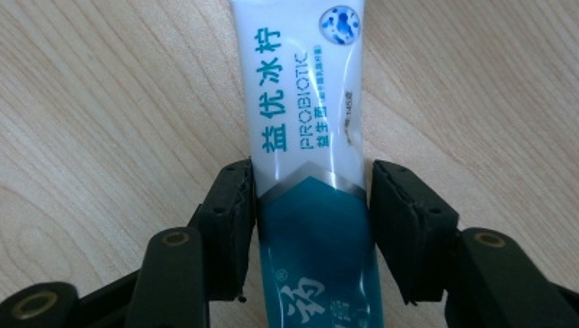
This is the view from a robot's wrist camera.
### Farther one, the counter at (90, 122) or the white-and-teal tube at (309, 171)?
the counter

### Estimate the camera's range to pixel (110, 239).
110 mm

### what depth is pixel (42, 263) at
111 mm

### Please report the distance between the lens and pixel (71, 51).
109 mm

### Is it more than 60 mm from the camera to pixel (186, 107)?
yes

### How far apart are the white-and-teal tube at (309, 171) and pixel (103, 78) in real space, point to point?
84 mm

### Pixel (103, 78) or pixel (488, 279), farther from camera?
pixel (103, 78)

